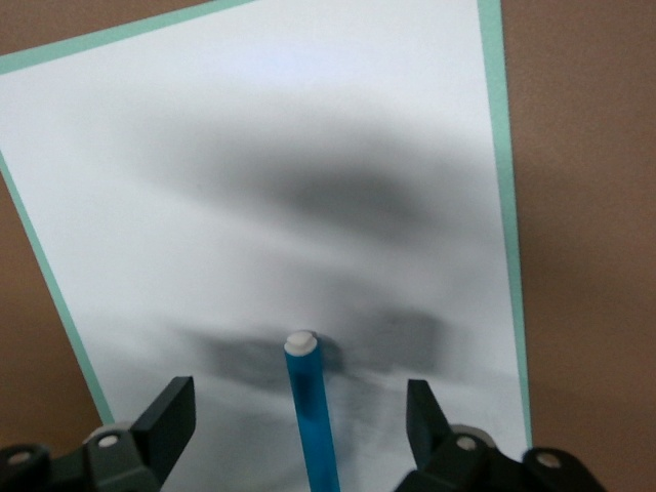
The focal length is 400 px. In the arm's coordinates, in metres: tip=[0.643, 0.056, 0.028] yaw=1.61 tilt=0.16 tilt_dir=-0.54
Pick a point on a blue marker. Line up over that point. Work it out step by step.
Blue marker: pixel (303, 366)
Spot straight below the gripper: (308, 372)
Offset right in the image ≈ -0.002 m
Offset up in the image ≈ 0.003 m
Image right, in the arm's axes = (cos(yaw), sin(yaw)) = (cos(1.61), sin(1.61)) = (-0.039, 0.999)
Image up, in the arm's axes = (-sin(yaw), cos(yaw)) = (-0.999, -0.039)
Move = offset right · image right + offset up · image up = -0.002 · (-0.039, 0.999) + 0.003 · (-0.999, -0.039) = (-0.003, -0.002) m
Goal = tip + move = (0.643, 0.056) + (-0.003, -0.002) = (0.640, 0.054) m
Distance to move = √((-0.003)² + (-0.002)²) = 0.004 m
Lined up before moving (within 0.02 m)? 0.004 < 0.02, so yes
